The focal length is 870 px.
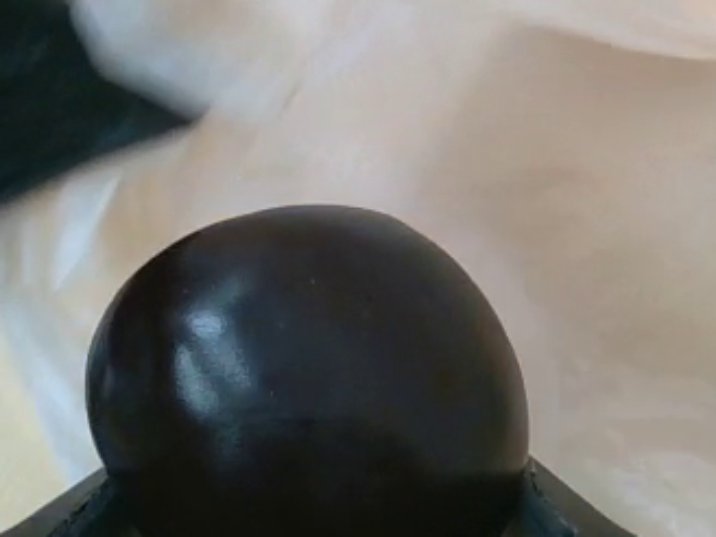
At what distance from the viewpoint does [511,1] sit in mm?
303

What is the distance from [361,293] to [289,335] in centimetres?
1.1

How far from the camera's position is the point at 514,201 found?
283 millimetres

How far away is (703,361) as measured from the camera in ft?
0.81

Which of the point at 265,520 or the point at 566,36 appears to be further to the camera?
the point at 566,36

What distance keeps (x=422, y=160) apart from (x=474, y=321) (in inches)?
7.20

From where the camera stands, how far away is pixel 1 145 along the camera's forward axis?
0.16 meters

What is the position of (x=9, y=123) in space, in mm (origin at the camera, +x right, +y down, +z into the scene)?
(-63, -26, 160)

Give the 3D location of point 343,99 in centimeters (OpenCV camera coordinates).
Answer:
(-0.5, -6.0, 32.0)

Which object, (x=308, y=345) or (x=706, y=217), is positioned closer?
(x=308, y=345)

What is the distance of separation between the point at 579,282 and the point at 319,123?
114 millimetres

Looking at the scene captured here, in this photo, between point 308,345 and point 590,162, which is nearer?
point 308,345

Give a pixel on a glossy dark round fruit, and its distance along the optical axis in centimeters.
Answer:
(308, 387), 11.0 centimeters

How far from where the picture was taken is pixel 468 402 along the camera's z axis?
117 millimetres

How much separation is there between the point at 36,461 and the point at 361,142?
0.18 meters

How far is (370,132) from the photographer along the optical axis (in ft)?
1.02

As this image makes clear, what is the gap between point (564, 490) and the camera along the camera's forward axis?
0.389 ft

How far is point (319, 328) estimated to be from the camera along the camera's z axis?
0.11 meters
